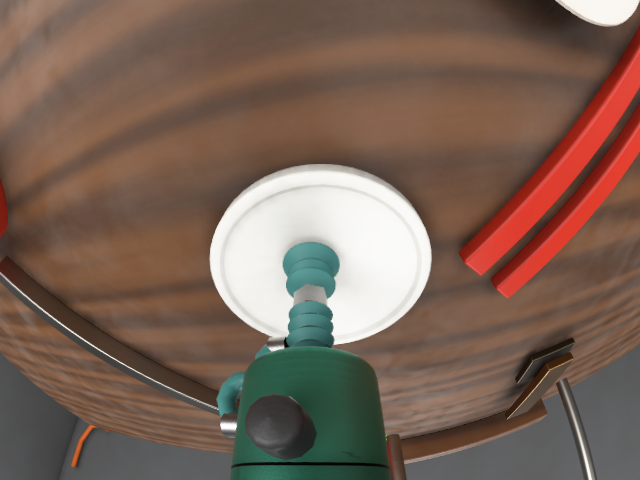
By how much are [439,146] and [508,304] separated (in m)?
0.129

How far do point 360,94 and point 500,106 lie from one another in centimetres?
6.0

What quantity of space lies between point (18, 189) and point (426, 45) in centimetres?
22.9

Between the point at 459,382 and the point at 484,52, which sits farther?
the point at 459,382

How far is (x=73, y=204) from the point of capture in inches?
4.49

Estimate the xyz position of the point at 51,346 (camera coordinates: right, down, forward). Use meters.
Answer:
(-0.306, 0.121, 0.208)

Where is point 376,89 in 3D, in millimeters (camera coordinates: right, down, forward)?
(20, -54, 93)

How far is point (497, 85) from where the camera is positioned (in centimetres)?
8.8

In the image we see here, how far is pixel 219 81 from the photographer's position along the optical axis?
3.51 inches

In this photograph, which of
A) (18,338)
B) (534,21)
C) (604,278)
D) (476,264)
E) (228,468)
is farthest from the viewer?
(228,468)

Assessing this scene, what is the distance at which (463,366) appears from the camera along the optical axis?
0.209 meters

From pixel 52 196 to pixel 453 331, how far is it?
0.872 feet

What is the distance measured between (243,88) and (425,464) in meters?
1.120

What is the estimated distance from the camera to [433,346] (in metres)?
0.185

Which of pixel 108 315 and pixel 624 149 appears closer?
pixel 624 149

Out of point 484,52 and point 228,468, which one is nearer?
point 484,52

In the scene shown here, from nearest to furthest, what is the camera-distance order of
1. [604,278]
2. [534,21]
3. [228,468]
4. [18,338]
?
[534,21] → [604,278] → [18,338] → [228,468]

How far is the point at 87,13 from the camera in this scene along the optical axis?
63 mm

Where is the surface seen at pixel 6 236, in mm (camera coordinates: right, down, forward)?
(-238, -3, 123)

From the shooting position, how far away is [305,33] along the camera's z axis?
3.18 inches

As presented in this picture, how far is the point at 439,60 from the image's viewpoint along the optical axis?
0.279 ft

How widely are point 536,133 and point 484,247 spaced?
61mm

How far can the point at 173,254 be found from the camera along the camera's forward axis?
13.4 centimetres
